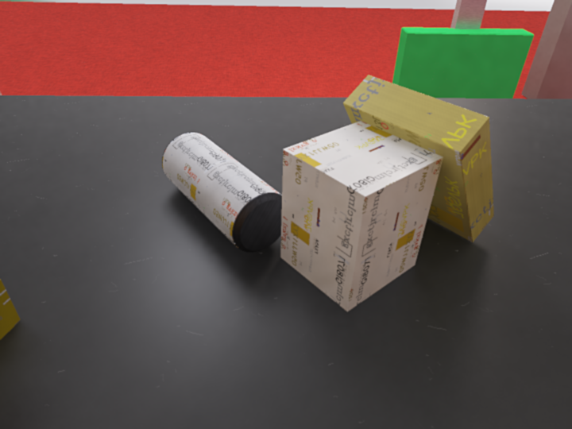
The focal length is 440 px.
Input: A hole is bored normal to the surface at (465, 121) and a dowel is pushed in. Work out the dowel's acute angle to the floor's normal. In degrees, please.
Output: 33 deg
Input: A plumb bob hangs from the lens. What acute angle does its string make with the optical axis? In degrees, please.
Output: 54 deg
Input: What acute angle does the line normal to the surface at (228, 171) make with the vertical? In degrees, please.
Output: 5 deg
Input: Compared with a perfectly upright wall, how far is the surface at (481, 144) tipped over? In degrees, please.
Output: 0 deg
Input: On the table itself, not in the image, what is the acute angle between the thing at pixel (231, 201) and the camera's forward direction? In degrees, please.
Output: 38 deg
